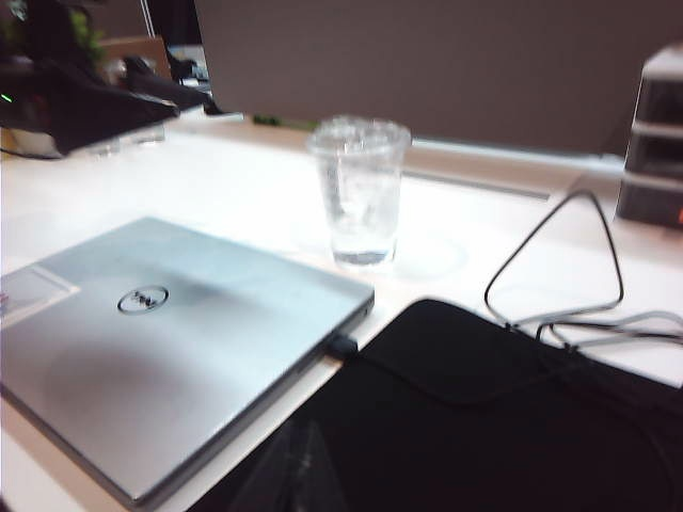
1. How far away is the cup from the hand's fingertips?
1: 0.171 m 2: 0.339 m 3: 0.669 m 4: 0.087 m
2
